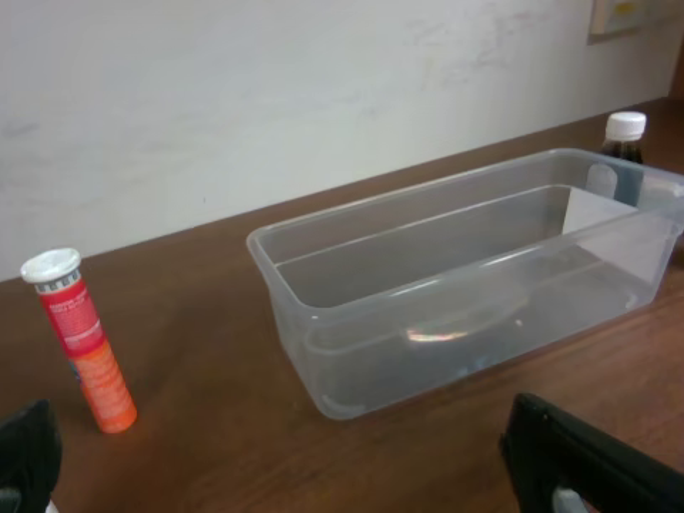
Q1. how far is the box at pixel (442, 275) off the gripper centerline, left or right (inches)?
A1. right 3.8

Q2. How far does the hand have to reach forward to get level with the box at pixel (442, 275) (inches)? Just the number.
A2. 7.0

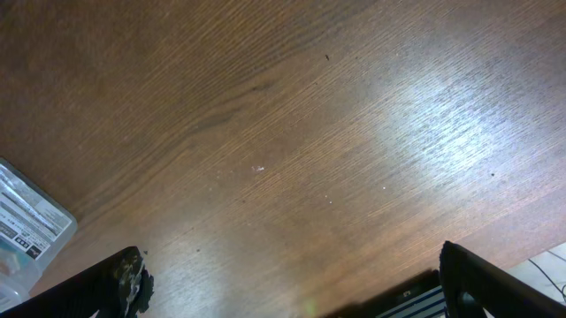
Q3. how far is the container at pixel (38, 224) off the gripper centerline, left or right (inches)?
A3. left 9.0

Q4. How far does the hand have to reach forward to get level with the container (inches)? Just the number.
A4. 5.6

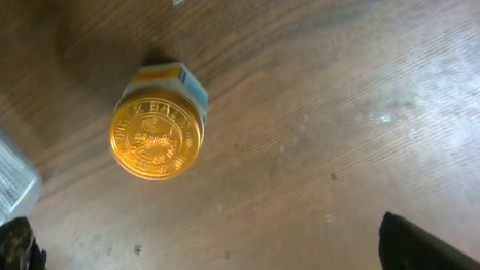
Q5. how far is the gold-lidded jar off the gripper centerline, left or right (inches)?
A5. left 0.5

Q6. How far does the hand have to reach forward to get level with the gold-lidded jar (inches)? Just the number.
A6. 2.0

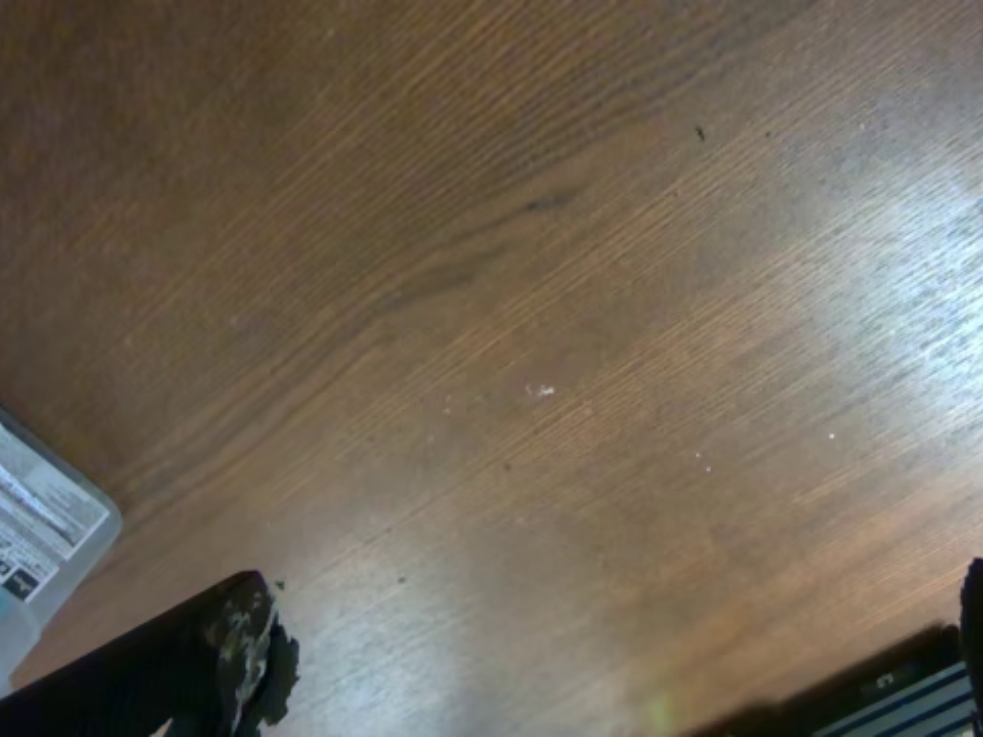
Q7. how far is the container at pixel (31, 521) off the gripper centerline, left or right (inches)?
A7. left 9.0

Q8. How far does the hand have to reach forward to get level with the container (inches)? Just the number.
A8. 5.6

